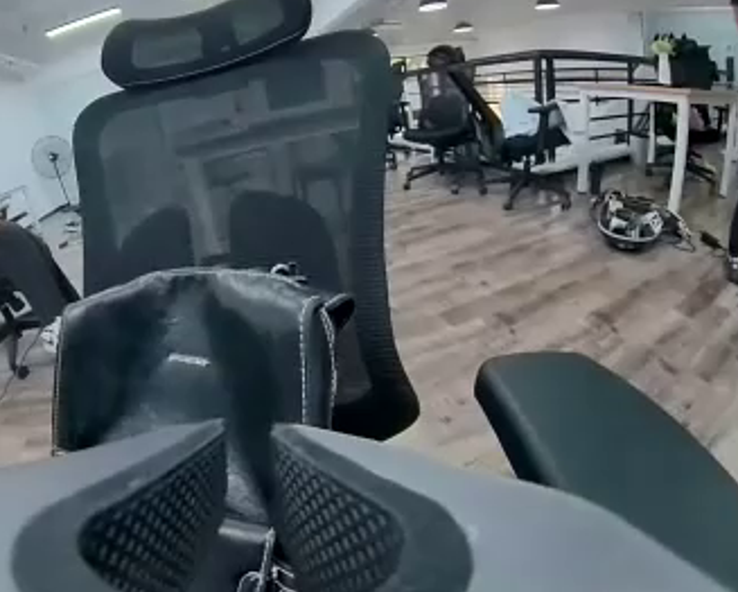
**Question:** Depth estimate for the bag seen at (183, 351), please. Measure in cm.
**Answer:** roughly 20.8 cm

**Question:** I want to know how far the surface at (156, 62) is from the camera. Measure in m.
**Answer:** roughly 0.392 m

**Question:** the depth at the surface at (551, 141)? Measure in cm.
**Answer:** roughly 204.0 cm

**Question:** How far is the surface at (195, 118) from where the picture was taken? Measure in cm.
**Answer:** roughly 40.3 cm

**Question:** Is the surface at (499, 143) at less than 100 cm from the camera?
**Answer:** no

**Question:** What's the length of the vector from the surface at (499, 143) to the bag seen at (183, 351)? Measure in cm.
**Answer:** roughly 243.6 cm

